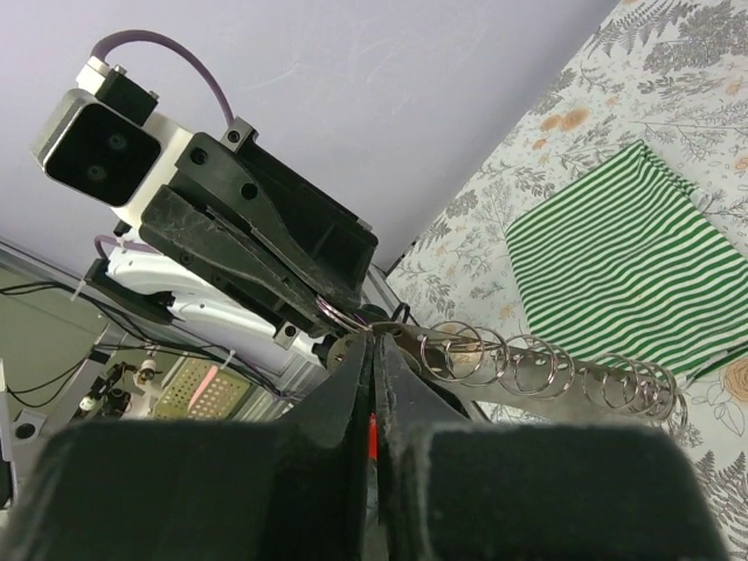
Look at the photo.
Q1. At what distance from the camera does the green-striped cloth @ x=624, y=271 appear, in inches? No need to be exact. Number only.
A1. 17

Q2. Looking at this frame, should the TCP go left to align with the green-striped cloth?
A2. No

